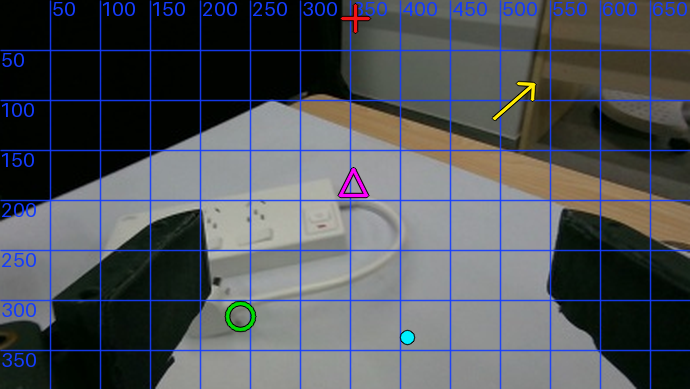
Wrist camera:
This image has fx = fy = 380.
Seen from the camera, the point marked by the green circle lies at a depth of twenty-nine centimetres.
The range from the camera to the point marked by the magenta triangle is forty-two centimetres.
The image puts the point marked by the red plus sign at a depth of one hundred sixty centimetres.
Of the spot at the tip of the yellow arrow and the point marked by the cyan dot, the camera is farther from the spot at the tip of the yellow arrow.
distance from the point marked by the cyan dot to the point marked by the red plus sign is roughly one hundred fifty-eight centimetres
